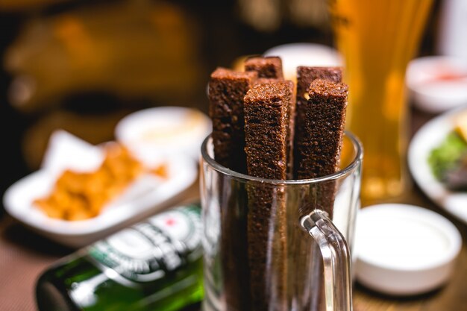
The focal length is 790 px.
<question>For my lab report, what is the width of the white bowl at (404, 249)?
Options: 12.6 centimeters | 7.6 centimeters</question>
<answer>7.6 centimeters</answer>
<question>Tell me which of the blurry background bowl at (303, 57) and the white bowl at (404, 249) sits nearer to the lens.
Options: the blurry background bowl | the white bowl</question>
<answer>the white bowl</answer>
